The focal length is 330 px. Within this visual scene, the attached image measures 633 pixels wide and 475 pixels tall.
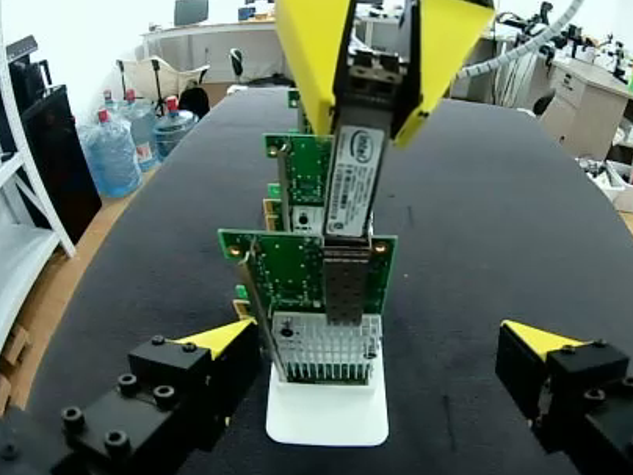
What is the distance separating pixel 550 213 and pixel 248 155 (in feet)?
1.392

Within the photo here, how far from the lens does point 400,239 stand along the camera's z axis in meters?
0.328

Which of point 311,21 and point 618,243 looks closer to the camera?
point 311,21

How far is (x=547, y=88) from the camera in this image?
156.0 cm

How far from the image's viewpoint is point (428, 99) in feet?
0.294

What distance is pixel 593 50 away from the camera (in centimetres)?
152.6

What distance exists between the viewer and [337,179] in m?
0.097

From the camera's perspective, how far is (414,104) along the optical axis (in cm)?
9.1

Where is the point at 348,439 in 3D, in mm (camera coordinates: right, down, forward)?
(15, 134, 188)

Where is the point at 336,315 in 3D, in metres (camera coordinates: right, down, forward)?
(0.007, 0.031, 0.129)

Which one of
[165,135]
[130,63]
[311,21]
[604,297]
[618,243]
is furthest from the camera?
[130,63]

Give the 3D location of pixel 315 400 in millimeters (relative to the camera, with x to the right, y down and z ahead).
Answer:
(-5, 112, 209)

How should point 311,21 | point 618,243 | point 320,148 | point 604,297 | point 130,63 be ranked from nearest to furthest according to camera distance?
1. point 311,21
2. point 320,148
3. point 604,297
4. point 618,243
5. point 130,63

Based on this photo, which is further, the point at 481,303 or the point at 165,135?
the point at 165,135

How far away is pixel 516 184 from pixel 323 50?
41.4 cm

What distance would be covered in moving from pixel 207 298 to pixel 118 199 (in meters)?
1.722

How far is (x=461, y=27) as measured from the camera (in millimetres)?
94

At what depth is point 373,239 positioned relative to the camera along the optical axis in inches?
4.68

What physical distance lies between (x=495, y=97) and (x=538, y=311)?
2.592 metres

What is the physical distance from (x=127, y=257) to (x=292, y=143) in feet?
0.809

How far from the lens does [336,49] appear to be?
89 mm

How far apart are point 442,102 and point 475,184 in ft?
1.022

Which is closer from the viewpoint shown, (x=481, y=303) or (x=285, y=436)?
(x=285, y=436)
